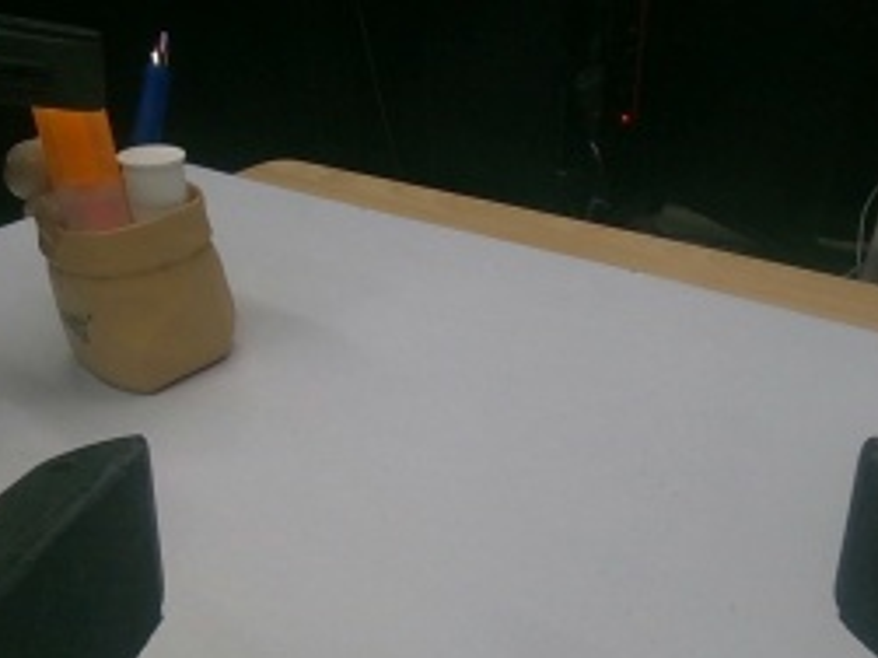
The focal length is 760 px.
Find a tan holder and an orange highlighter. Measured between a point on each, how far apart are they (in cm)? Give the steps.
Tan holder: at (141, 292), depth ≈ 31.9 cm
Orange highlighter: at (75, 134), depth ≈ 29.9 cm
Gap in the image plane ≈ 6.2 cm
Depth gap = 31.9 − 29.9 = 2.0 cm
Straight-line distance = √(gap in the image plane² + depth gap²) = √(6.2² + 2.0²) = 6.5 cm
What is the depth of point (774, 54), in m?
1.66
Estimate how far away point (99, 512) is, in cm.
7.7
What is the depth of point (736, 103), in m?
1.79
